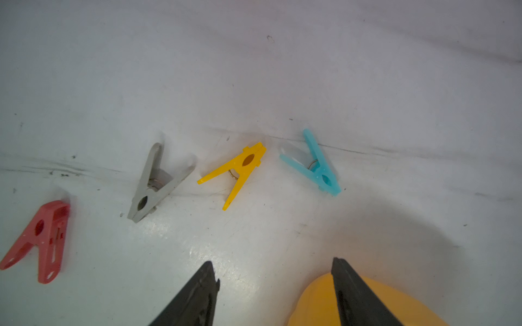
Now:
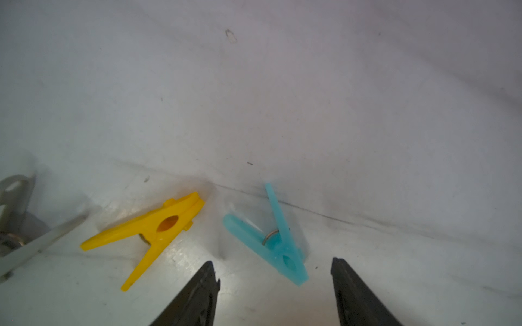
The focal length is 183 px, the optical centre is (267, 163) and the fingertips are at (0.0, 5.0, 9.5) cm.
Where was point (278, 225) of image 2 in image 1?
[317, 156]
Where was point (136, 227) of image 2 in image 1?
[229, 165]
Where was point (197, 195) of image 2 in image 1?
[261, 144]
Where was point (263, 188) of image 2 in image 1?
[301, 134]
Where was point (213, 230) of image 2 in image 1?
[272, 168]
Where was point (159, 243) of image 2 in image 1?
[243, 175]
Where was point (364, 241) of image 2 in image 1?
[376, 166]
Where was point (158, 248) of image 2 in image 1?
[243, 179]
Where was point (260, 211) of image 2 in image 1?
[301, 152]
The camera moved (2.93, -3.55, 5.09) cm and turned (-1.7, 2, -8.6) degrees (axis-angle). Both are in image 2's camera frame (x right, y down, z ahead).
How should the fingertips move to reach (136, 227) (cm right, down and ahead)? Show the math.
Match in image 1: (229, 165)
Lens distortion: small
With the camera's turn undone = (229, 165) rotated by (1.7, -2, 8.6) degrees = (223, 153)
Shift in x = 223 − 136 = 87 px
Pixels from centre = 223 − 267 = -44 px
Depth = (focal length × move right − pixels from centre × move ahead) ÷ shift = (183 × 2.93 − (-44) × 5.09) ÷ 87 = (536.19 − (-223.96)) ÷ 87 = 760.15 ÷ 87 = 8.7 cm
Right of the camera ≈ -6.3 cm
Down from the camera ≈ 2.9 cm
Offset = (right, down, depth) − fingertips = (-6.3, 2.9, 8.7) − (0.0, 5.0, 9.5) = (-6.3, -2.1, -0.8) cm
Between the fingers? no
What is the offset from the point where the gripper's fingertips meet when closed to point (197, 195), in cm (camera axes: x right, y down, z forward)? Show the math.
Match in image 1: (261, 144)
Lens distortion: small
With the camera's turn undone = (261, 144) rotated by (1.7, -2, 8.6) degrees = (258, 137)
Shift in x = 258 − 197 = 61 px
Pixels from centre = 258 − 267 = -9 px
Depth = (focal length × move right − pixels from centre × move ahead) ÷ shift = (183 × 2.93 − (-9) × 5.09) ÷ 61 = (536.19 − (-45.81)) ÷ 61 = 582 ÷ 61 = 9.5 cm
Right of the camera = (x − centre x) × depth ÷ focal length = (197 − 267) × 9.5 ÷ 183 = -3.6 cm
Down from the camera = (y − centre y) × depth ÷ focal length = (195 − 163) × 9.5 ÷ 183 = 1.7 cm
Offset = (right, down, depth) − fingertips = (-3.6, 1.7, 9.5) − (0.0, 5.0, 9.5) = (-3.6, -3.3, 0.0) cm
Between the fingers? no
